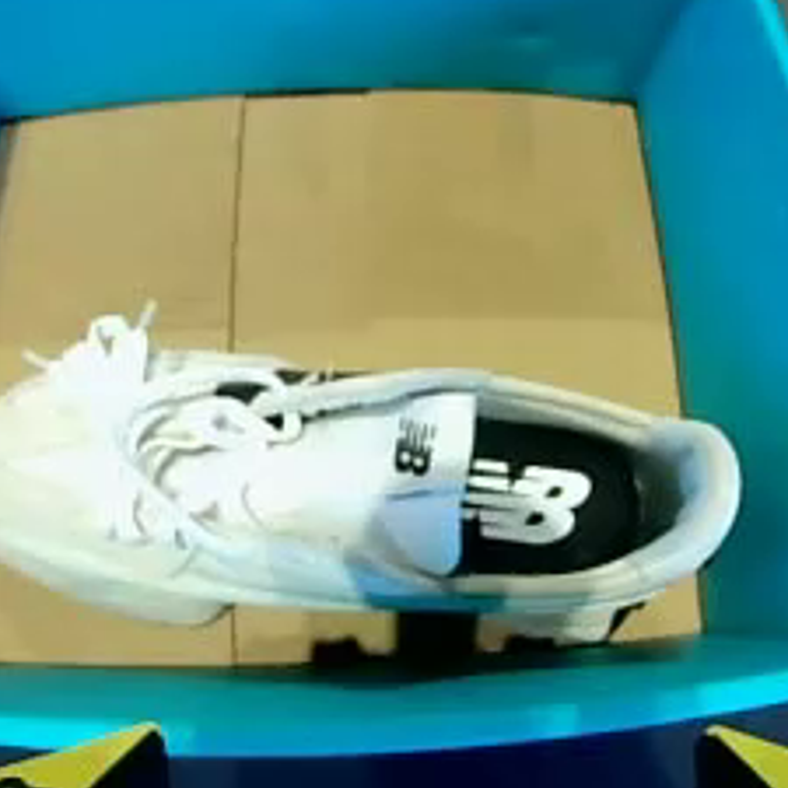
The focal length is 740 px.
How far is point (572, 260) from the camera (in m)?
0.345
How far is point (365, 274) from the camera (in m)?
0.333
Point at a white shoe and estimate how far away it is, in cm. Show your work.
Position in the image: (355, 485)
Opposite edges: (325, 610), (364, 372)
Apparent span = sqrt((364 - 325)^2 + (610 - 372)^2) = 241 px
Actual span ≈ 7.3 cm
Depth = focal length * actual span / apparent span = 740 * 7.3 / 241 = 22.4 cm
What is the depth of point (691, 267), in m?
0.321
